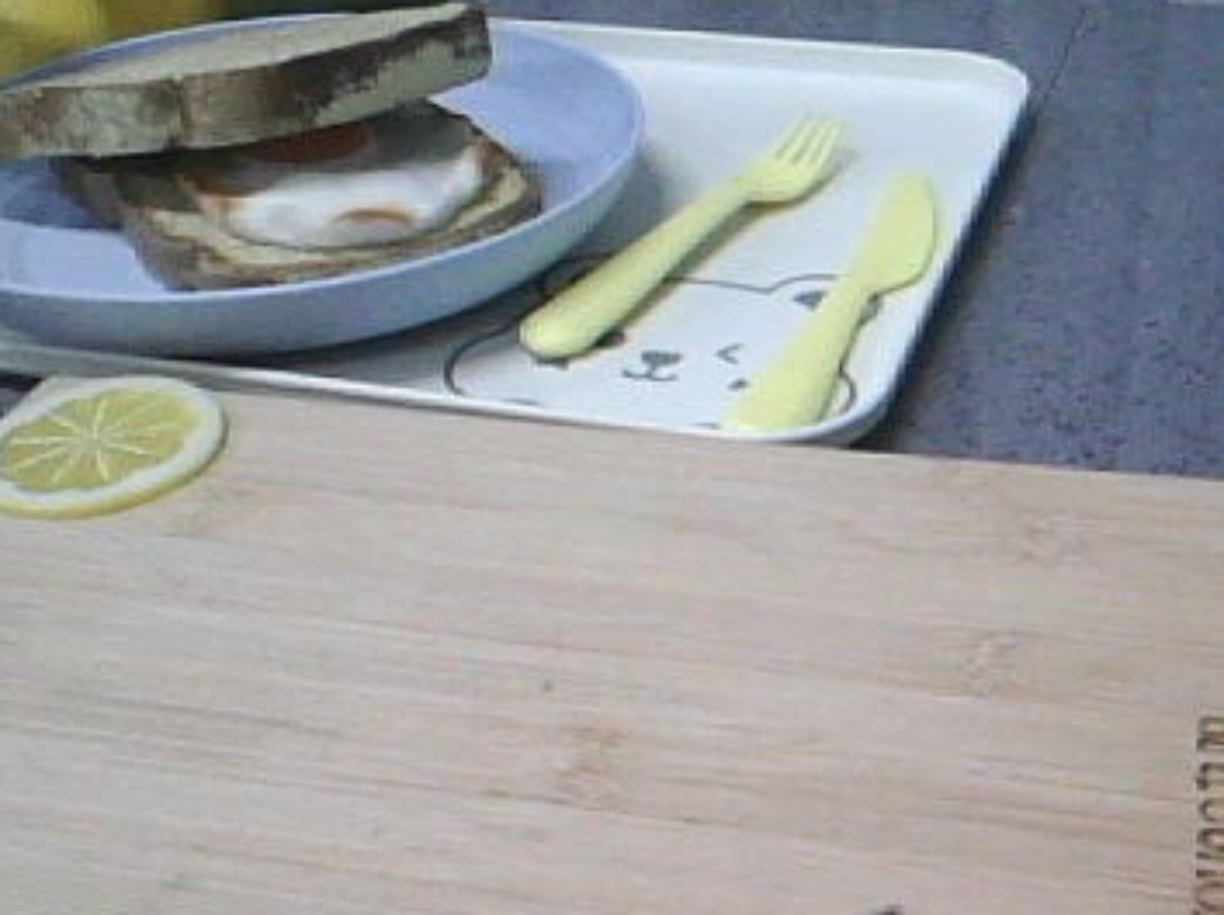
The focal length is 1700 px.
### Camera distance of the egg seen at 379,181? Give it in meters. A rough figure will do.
0.47

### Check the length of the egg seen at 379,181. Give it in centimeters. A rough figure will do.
8

